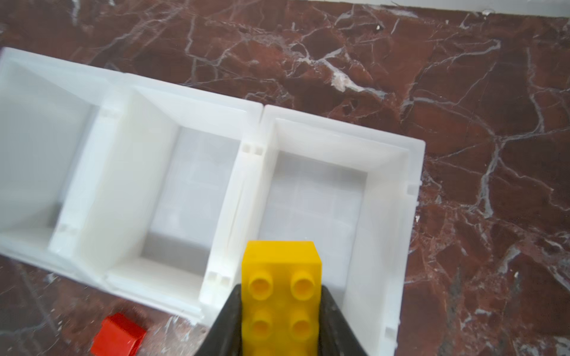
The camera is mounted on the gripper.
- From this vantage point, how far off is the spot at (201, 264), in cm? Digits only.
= 21
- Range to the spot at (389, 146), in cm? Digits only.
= 15
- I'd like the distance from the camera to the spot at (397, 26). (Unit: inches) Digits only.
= 10
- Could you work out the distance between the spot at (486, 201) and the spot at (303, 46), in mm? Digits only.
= 258
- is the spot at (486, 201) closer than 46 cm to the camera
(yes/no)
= Yes
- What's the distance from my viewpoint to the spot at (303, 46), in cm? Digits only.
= 25
